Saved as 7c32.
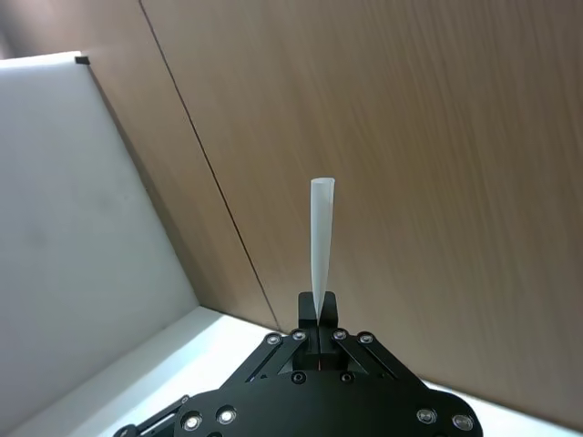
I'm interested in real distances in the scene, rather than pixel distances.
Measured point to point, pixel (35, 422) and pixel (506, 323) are 87 centimetres apart.
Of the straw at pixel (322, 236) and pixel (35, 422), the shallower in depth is the straw at pixel (322, 236).
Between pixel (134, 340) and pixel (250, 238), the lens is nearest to pixel (250, 238).
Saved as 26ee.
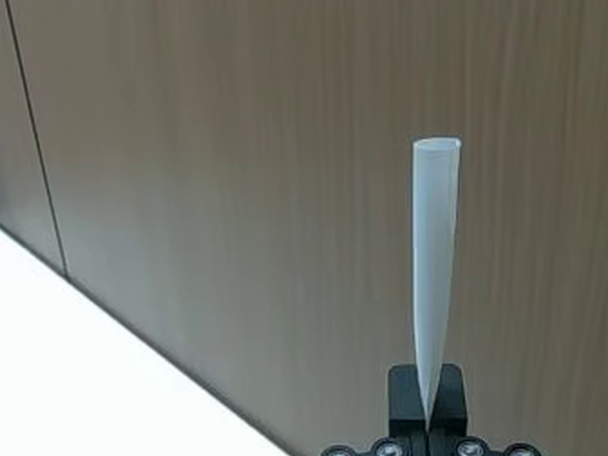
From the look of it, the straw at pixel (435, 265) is 14 centimetres from the camera.
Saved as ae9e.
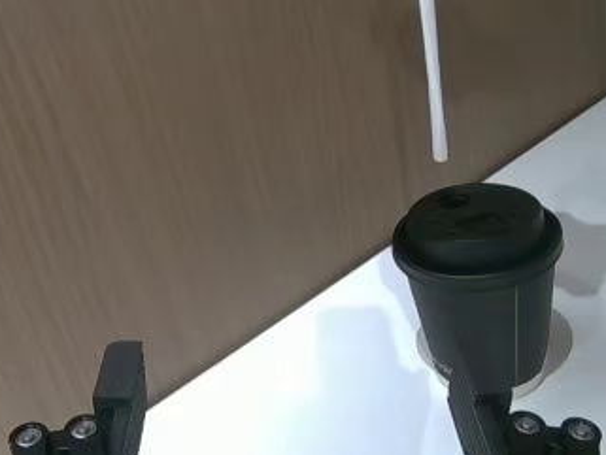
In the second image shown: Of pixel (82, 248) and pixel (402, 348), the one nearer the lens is pixel (402, 348).
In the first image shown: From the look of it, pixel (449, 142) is 31 centimetres from the camera.
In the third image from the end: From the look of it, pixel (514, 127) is 27 centimetres from the camera.
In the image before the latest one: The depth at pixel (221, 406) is 56 centimetres.
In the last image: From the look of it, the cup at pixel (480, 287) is 38 centimetres from the camera.
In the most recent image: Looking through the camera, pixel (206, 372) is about 51 centimetres away.
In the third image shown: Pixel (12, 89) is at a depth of 38 centimetres.
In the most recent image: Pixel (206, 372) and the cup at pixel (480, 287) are 21 centimetres apart.
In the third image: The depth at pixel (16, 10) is 37 centimetres.
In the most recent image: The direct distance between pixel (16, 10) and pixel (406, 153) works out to 33 centimetres.
